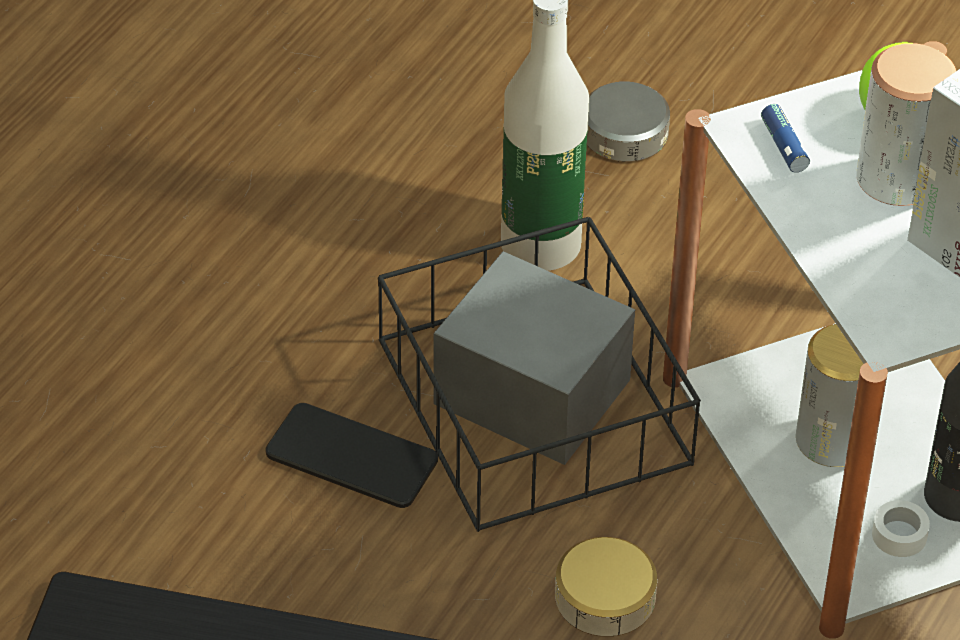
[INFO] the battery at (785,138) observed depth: 7.8 ft
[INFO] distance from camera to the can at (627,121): 9.3 ft
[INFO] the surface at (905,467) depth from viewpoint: 8.5 ft
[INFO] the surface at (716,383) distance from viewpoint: 8.7 ft
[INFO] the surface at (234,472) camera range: 8.5 ft
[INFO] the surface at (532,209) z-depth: 8.9 ft
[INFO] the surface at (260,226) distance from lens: 9.2 ft
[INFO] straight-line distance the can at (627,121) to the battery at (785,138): 1.5 ft
